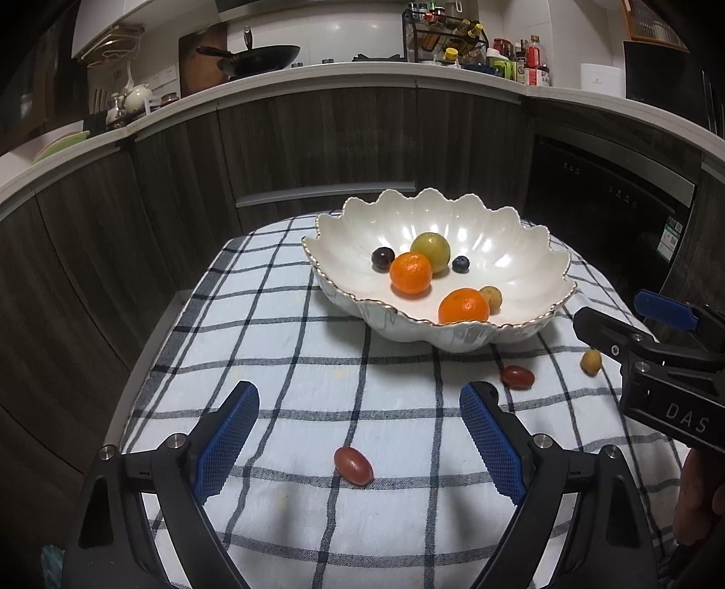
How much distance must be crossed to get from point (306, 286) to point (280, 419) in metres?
0.165

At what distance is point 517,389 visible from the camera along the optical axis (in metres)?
0.196

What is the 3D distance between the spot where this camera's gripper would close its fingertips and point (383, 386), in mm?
88

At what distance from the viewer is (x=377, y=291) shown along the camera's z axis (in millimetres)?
293

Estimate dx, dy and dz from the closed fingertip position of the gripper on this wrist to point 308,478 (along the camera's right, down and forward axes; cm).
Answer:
(-3.2, 7.5, 2.3)

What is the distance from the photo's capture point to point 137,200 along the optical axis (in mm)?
693

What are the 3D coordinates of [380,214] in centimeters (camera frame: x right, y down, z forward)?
(3.0, -12.8, 36.1)

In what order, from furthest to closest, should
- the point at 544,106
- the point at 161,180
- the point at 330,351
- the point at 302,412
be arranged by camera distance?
the point at 161,180
the point at 544,106
the point at 330,351
the point at 302,412

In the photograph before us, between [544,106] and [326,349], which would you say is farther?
[544,106]

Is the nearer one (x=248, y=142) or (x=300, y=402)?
(x=300, y=402)

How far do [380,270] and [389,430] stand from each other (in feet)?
0.626

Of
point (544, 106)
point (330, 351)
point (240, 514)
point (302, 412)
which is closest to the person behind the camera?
point (240, 514)

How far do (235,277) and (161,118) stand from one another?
73.7 cm

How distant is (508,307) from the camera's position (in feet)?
0.854

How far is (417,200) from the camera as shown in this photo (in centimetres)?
37.1

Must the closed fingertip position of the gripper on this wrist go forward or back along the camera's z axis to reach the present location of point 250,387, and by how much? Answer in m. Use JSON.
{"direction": "back", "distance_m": 0.029}

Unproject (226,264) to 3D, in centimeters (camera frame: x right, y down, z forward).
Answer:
(-18.5, -6.1, 35.4)

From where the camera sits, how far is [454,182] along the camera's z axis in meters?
0.796

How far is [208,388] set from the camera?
0.207 m

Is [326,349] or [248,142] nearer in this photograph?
[326,349]

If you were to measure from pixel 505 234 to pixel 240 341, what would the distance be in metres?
0.340

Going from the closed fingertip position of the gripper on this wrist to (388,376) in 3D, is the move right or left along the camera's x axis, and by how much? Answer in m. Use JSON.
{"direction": "right", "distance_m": 0.024}

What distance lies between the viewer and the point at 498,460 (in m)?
0.071

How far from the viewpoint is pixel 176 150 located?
2.102 ft

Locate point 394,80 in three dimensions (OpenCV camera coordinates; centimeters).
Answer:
(10.0, -63.6, 57.8)

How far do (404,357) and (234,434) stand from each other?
0.171 meters

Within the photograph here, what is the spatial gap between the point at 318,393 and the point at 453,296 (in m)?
0.137
